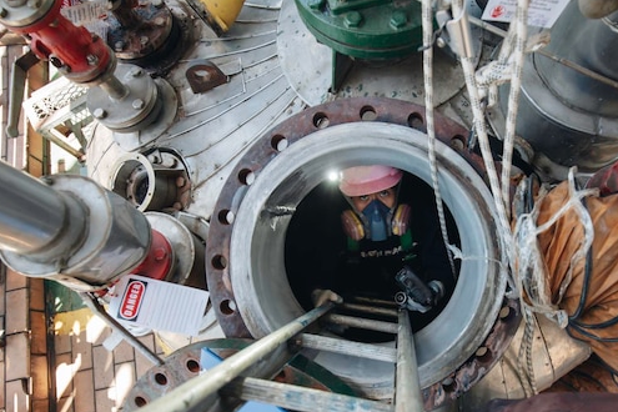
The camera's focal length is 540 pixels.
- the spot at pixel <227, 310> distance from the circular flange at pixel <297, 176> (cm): 38
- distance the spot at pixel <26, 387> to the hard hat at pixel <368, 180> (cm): 183
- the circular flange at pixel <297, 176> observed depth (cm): 138
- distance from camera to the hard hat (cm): 174
